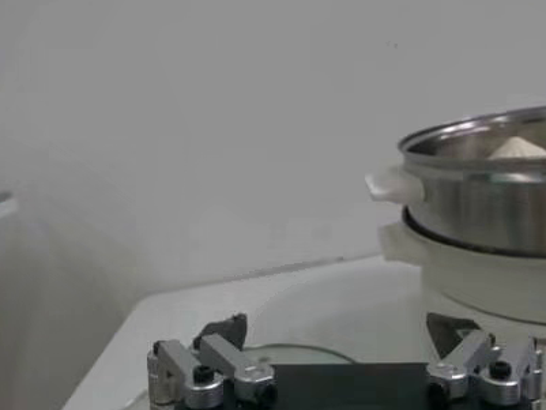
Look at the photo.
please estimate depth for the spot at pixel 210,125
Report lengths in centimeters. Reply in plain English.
Estimated at 69.9 centimeters.

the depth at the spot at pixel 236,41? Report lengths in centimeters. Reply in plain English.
Maybe 66.6 centimeters.

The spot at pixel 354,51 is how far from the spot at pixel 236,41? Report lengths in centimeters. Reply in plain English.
~17.5 centimeters

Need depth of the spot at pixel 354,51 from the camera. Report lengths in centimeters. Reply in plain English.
The camera is 66.0 centimeters from the spot at pixel 354,51.

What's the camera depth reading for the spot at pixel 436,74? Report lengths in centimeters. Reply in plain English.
66.1 centimeters.

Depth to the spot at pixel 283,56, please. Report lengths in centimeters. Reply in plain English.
Roughly 66.7 centimeters.

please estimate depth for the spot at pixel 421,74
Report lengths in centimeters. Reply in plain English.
Its depth is about 66.3 centimeters.

